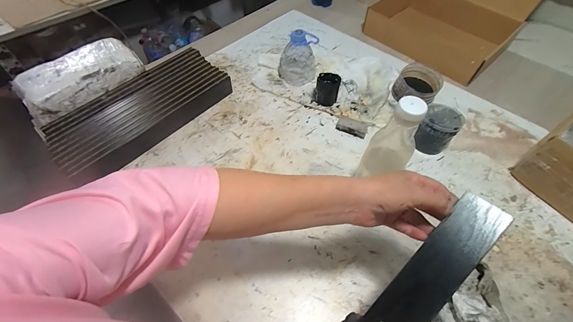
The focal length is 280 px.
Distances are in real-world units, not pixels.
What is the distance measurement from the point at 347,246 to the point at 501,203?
336mm

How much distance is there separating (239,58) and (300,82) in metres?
0.217

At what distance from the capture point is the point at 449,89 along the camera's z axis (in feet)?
2.499

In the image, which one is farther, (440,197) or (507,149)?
(507,149)

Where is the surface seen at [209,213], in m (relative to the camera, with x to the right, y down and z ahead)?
(-0.077, 0.052, 0.278)

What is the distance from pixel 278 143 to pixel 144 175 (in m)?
0.395

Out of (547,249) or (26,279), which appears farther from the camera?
(547,249)

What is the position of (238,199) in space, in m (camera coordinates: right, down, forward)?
(-0.049, 0.040, 0.286)

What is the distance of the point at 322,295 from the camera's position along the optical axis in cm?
45.4

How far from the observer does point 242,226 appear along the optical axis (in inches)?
11.60

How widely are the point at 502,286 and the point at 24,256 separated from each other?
24.66 inches

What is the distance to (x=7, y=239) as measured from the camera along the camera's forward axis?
0.577ft

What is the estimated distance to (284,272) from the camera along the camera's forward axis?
474 millimetres

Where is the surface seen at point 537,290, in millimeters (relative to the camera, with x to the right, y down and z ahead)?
(419, 217, 469)

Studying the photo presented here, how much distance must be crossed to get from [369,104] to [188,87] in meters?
0.452

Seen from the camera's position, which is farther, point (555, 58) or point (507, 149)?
point (555, 58)

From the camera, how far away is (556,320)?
0.442 metres

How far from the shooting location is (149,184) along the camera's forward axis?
0.873ft

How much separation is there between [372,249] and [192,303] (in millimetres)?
315

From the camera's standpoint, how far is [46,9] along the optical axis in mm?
1053

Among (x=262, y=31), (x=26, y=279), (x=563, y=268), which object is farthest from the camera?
(x=262, y=31)

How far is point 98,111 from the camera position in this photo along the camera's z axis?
2.106 ft

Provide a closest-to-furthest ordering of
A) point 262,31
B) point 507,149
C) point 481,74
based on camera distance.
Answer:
point 507,149 → point 481,74 → point 262,31
